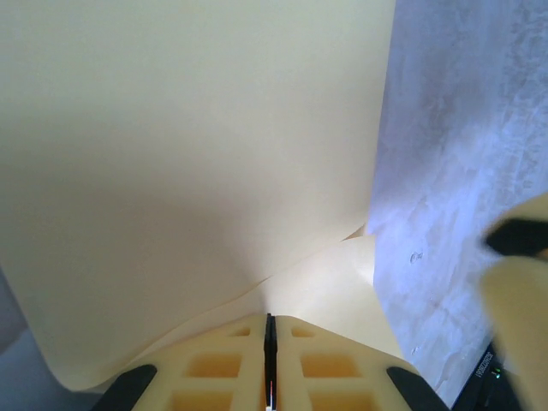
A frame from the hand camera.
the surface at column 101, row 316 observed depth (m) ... 0.062
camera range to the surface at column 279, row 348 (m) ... 0.071
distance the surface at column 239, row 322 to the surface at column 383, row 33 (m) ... 0.095
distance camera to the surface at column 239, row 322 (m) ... 0.084
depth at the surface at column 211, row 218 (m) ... 0.074
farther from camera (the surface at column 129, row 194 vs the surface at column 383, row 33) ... surface at column 383, row 33
